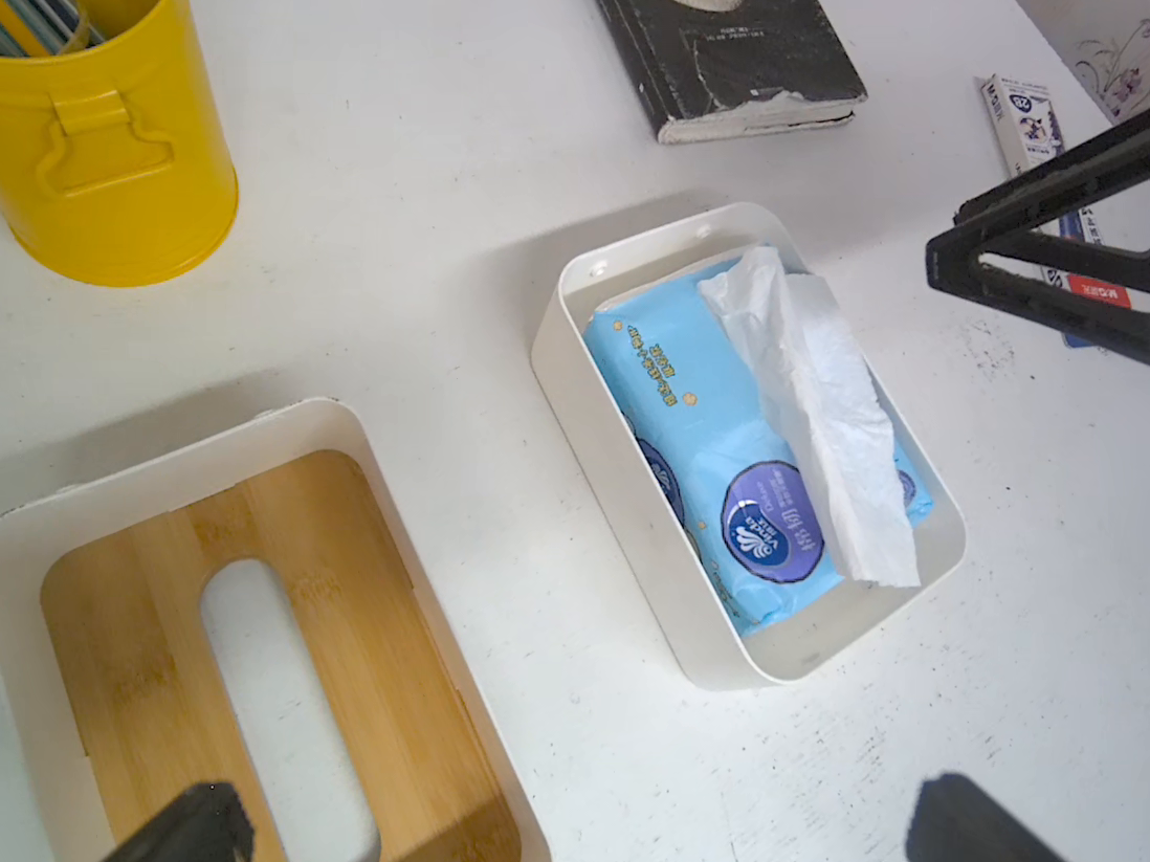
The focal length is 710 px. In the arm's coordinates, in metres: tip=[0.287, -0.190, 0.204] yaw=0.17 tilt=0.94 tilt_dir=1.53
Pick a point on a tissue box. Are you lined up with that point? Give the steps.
Tissue box: pixel (787, 649)
Where the gripper would land if lowered vertically: (443, 782)
Offset right in the image ≈ 0.124 m
Offset up in the image ≈ 0.044 m
Image right, in the arm's axes = (cos(yaw), sin(yaw)) = (cos(0.17), sin(0.17)) = (0.986, 0.169)
Image up, in the arm's axes = (-sin(yaw), cos(yaw)) = (-0.169, 0.986)
Move = offset right × image right + offset up × image up = 0.124 × (0.986, 0.169) + 0.044 × (-0.169, 0.986) = (0.115, 0.064) m
Goal = tip + move = (0.287, -0.190) + (0.115, 0.064) = (0.402, -0.126) m
Length of the move = √(0.115² + 0.064²) = 0.132 m
Lined up (within 0.02 m)? 0.132 ≥ 0.02, so no
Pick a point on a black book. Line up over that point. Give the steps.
Black book: pixel (731, 47)
Where the gripper would land if lowered vertically: (443, 782)
Offset right in the image ≈ 0.145 m
Offset up in the image ≈ 0.382 m
Image right, in the arm's axes = (cos(yaw), sin(yaw)) = (cos(0.17), sin(0.17)) = (0.986, 0.169)
Image up, in the arm's axes = (-sin(yaw), cos(yaw)) = (-0.169, 0.986)
Move = offset right × image right + offset up × image up = 0.145 × (0.986, 0.169) + 0.382 × (-0.169, 0.986) = (0.078, 0.401) m
Goal = tip + move = (0.287, -0.190) + (0.078, 0.401) = (0.365, 0.211) m
Length of the move = √(0.078² + 0.401²) = 0.409 m
Already lined up (within 0.02 m)? 0.409 ≥ 0.02, so no
